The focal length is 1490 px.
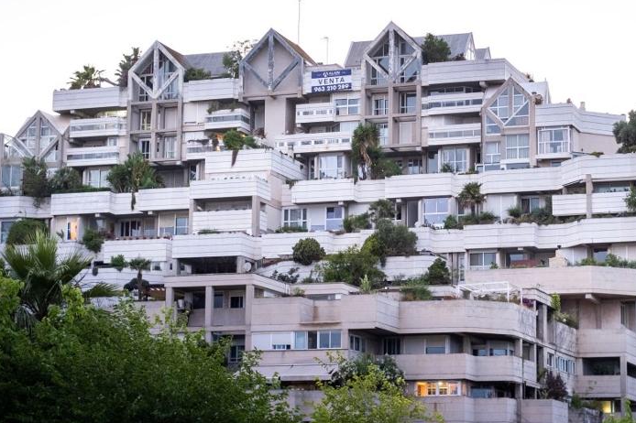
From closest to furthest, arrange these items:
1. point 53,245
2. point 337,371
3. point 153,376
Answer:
point 153,376, point 53,245, point 337,371

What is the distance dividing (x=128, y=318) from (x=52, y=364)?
7374mm

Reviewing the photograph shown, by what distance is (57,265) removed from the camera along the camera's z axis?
4525 centimetres

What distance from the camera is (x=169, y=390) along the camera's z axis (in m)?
35.0

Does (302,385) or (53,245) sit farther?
(302,385)

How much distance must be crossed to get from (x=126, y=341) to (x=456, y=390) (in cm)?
4057

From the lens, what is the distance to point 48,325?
1561 inches

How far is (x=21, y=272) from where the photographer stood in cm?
4490

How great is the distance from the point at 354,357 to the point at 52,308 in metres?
36.0

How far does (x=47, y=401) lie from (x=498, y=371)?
44227mm

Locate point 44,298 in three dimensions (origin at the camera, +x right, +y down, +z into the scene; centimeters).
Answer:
(-805, 255, 4468)

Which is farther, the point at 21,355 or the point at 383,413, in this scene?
the point at 383,413

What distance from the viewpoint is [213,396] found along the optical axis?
35.6 m

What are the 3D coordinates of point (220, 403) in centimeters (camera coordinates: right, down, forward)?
(-230, 454, 3556)

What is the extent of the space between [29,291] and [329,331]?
35.9 m

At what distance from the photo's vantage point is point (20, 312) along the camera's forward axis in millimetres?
44095

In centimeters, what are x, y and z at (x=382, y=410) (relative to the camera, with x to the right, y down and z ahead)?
(210, 647, 4854)

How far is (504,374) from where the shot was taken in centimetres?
7703

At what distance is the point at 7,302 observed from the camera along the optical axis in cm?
4072

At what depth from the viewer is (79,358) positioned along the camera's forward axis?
3585cm

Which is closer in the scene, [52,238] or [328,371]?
[52,238]

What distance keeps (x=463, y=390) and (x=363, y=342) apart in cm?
638

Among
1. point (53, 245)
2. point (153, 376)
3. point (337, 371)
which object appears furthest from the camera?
point (337, 371)
